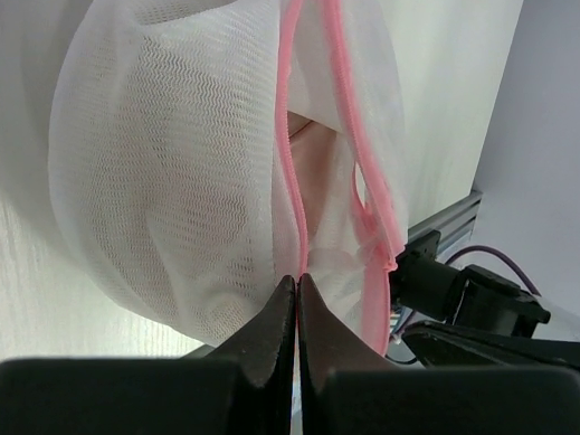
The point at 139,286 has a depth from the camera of 15.5cm.
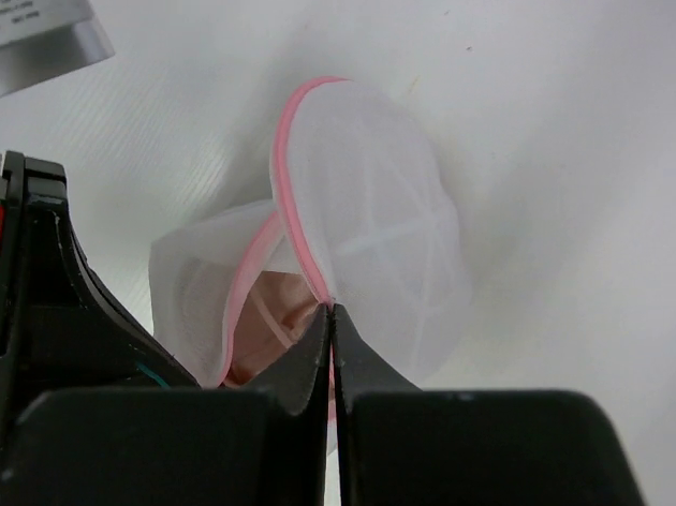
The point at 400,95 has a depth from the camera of 29.5cm.
